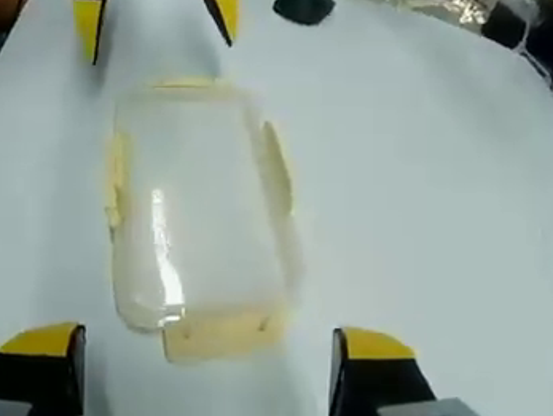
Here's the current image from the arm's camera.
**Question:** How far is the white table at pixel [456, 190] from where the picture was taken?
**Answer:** 29.2 cm, roughly.

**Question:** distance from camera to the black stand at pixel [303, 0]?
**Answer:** Approximately 35.1 cm.

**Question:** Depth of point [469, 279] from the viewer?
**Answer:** The camera is 24.5 cm from point [469, 279].

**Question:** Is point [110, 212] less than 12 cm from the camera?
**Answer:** no

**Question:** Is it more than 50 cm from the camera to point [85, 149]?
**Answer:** no

